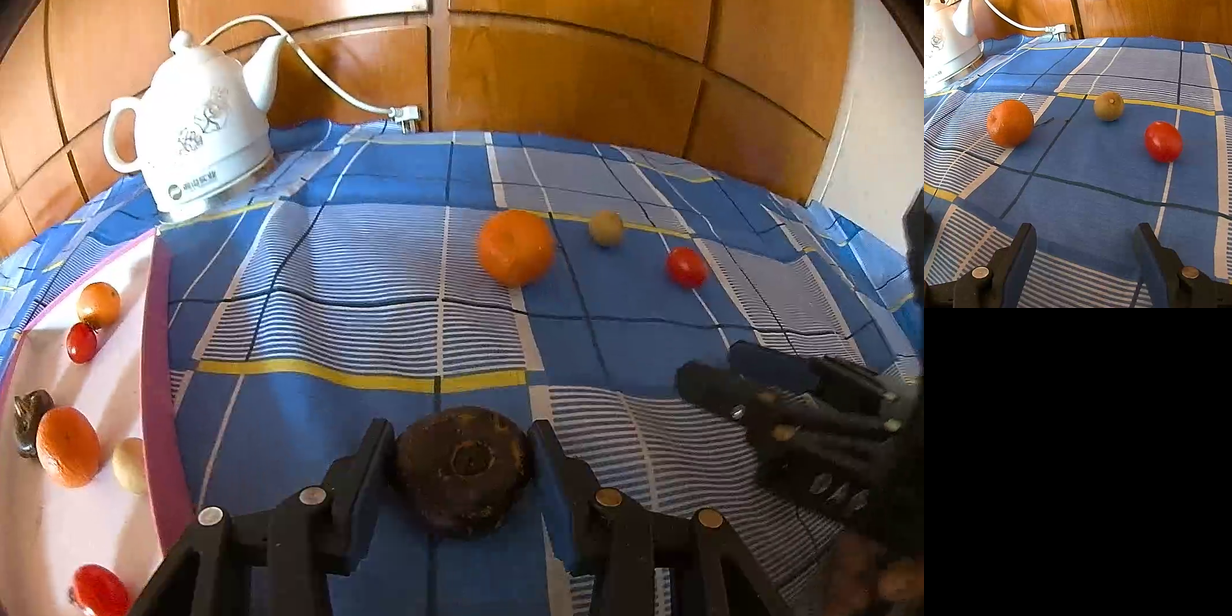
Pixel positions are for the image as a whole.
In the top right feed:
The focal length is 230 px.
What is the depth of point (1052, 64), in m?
0.308
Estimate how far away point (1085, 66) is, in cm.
28.7
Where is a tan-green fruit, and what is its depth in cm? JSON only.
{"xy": [1109, 106], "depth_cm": 18.6}
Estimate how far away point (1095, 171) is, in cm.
16.0
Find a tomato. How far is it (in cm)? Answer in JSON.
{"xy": [1163, 141], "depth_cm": 14.7}
